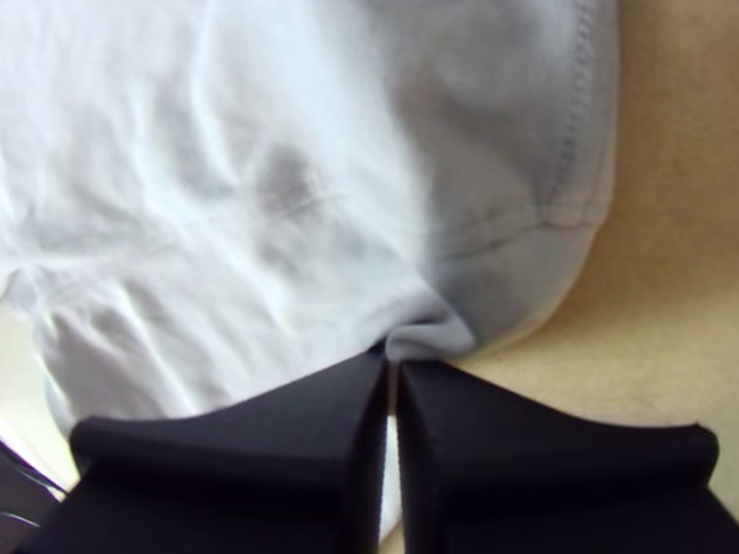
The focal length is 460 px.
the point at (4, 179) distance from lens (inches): 5.5
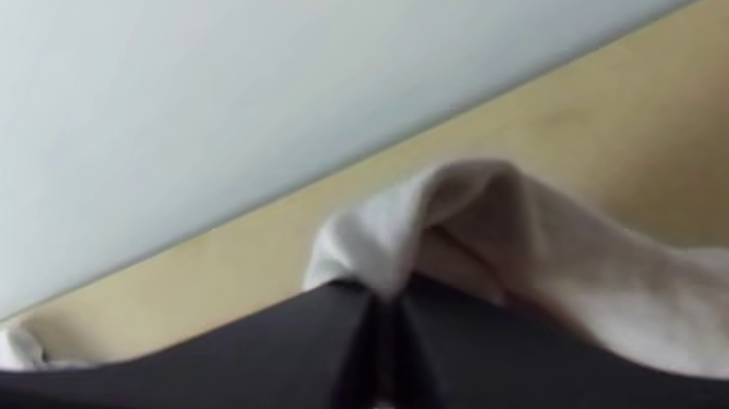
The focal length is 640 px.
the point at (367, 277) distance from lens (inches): 3.9
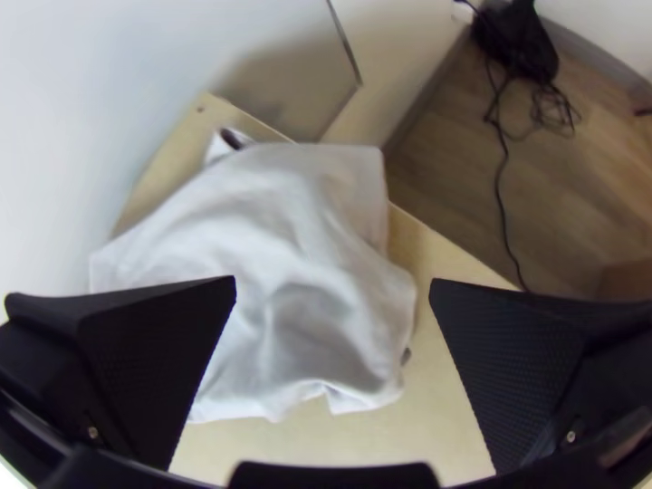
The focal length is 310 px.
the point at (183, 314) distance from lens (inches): 2.9
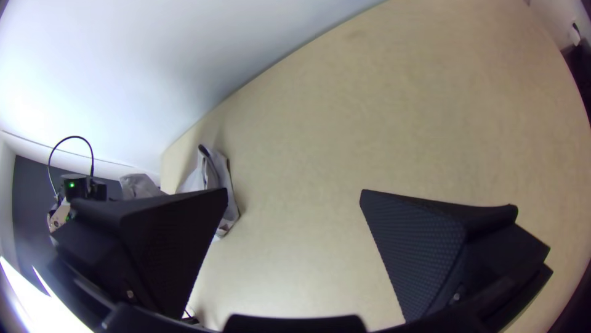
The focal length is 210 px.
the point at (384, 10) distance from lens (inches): 10.6
